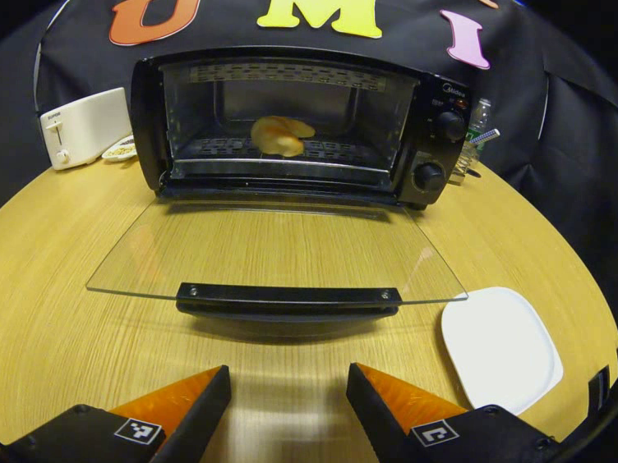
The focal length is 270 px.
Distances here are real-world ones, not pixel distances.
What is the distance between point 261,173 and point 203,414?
0.779 ft

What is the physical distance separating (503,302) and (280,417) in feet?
0.70

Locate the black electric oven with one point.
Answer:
(298, 115)

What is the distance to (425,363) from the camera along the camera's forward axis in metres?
0.14

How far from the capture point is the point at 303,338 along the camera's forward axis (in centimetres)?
15.5

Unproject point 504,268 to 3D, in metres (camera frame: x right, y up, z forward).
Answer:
(0.219, -0.039, 0.232)

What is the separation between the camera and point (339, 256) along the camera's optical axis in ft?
0.72

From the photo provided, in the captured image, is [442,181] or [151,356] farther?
[442,181]

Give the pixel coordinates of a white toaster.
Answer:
(85, 127)

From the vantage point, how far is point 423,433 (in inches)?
2.17

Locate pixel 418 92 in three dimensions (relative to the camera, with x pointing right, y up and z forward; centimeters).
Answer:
(10.2, 15.1, 19.8)

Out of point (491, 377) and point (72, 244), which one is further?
point (72, 244)

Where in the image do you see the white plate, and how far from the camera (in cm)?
(500,348), 14.4 cm

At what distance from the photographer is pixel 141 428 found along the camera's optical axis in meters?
0.05

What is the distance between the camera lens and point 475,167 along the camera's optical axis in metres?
0.51

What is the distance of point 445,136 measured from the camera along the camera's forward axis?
0.701ft

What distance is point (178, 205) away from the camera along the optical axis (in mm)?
260

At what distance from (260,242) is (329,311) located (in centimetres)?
10.5

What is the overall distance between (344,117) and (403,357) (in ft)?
1.38

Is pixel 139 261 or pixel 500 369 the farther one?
pixel 139 261
